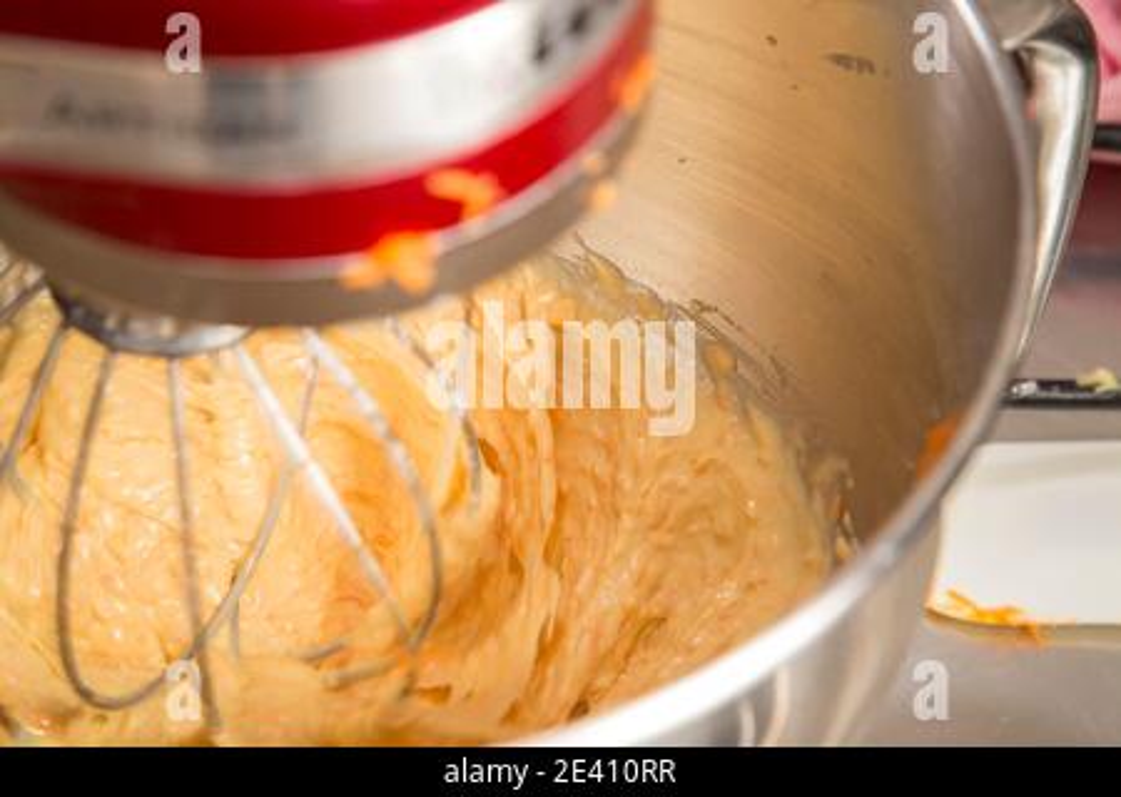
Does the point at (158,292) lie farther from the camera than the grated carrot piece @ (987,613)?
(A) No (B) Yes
(A) No
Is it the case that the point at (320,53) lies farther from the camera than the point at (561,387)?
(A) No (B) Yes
(A) No
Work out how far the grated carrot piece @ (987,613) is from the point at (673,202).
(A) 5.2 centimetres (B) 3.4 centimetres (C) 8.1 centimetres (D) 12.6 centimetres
(D) 12.6 centimetres
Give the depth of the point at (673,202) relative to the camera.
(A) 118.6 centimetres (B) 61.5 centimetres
(B) 61.5 centimetres
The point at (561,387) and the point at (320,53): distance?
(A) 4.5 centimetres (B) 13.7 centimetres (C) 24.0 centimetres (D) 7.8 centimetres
(C) 24.0 centimetres
